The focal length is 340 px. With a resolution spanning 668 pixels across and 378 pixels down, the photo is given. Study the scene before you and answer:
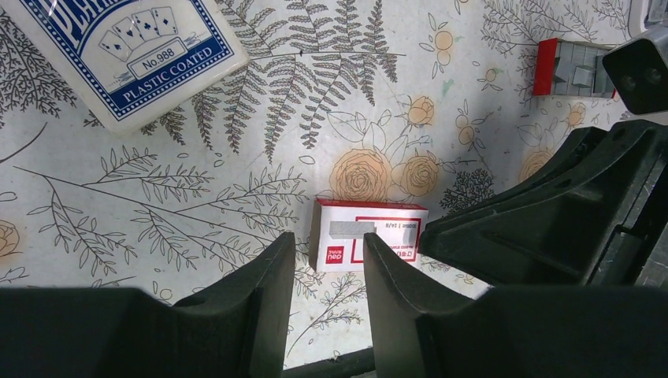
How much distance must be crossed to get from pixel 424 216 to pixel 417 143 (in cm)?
4.5

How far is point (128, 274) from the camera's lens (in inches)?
6.49

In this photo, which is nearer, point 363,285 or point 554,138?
point 363,285

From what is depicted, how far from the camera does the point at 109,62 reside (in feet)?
0.427

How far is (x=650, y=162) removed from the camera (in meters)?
0.150

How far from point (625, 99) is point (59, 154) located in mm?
307

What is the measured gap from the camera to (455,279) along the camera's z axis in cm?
24.3

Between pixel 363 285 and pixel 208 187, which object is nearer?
pixel 208 187

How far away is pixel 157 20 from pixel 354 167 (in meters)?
0.117

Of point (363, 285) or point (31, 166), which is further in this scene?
point (363, 285)

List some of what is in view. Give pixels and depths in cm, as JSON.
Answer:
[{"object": "blue playing-card box", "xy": [117, 46], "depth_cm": 13.0}, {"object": "red-and-white staple box", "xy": [343, 246], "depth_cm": 18.7}]

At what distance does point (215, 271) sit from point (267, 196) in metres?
0.048

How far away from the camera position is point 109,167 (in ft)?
0.503

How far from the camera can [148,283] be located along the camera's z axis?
169 millimetres

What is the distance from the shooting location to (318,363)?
0.704 feet

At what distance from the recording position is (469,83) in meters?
0.215

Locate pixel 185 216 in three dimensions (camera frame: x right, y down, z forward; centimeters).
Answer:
(-7.5, 1.2, 16.9)

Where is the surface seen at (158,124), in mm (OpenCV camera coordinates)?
(-83, -32, 157)
